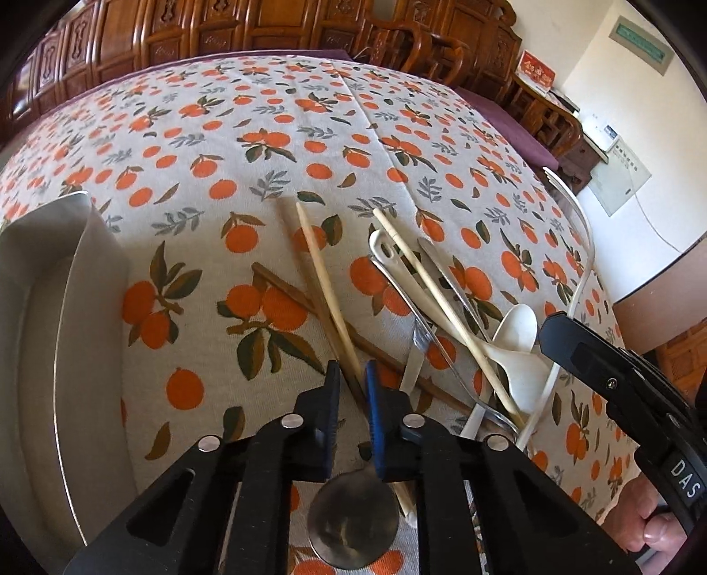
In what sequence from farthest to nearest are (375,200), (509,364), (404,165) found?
(404,165) → (375,200) → (509,364)

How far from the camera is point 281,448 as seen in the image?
6.6 cm

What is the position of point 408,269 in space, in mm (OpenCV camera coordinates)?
(36, -21, 175)

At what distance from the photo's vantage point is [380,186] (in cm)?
20.7

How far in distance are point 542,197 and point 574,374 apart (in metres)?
0.350

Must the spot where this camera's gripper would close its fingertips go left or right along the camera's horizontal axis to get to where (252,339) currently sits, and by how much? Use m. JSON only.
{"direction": "left", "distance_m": 0.051}

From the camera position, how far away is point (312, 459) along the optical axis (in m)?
0.068

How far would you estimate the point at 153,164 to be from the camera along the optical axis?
0.540ft

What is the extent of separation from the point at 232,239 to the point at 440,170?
212 mm

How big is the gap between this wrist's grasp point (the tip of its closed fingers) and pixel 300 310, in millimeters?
43

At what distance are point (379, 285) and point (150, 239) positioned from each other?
153mm

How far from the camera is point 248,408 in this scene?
116mm

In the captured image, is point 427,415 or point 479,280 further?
point 479,280

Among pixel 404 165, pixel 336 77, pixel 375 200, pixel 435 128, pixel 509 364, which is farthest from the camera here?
pixel 336 77

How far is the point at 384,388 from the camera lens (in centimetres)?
9.9

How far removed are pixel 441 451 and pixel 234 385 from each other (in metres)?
0.098

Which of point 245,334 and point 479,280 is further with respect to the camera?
point 479,280

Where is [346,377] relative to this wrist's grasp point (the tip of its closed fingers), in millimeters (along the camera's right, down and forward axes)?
(-3, 3, 3)

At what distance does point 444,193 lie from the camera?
228 millimetres

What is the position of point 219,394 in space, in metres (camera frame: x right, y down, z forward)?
(-0.064, 0.045, 0.114)

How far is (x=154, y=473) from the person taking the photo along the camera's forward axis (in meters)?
0.086

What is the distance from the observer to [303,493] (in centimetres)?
10.3

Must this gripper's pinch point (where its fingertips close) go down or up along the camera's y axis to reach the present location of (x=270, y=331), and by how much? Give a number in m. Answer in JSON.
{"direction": "up", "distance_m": 0.019}

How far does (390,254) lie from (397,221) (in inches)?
1.41

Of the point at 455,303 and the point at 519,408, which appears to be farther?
the point at 455,303

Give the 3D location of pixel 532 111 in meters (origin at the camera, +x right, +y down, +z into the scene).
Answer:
(0.847, -0.896, 0.833)

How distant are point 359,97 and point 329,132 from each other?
0.127 m
